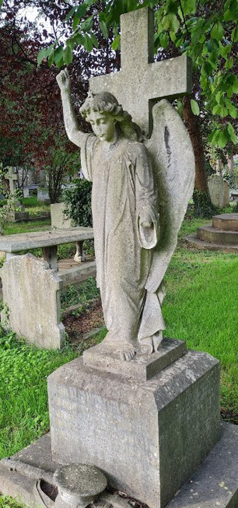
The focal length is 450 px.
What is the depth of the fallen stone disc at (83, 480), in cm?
228.9
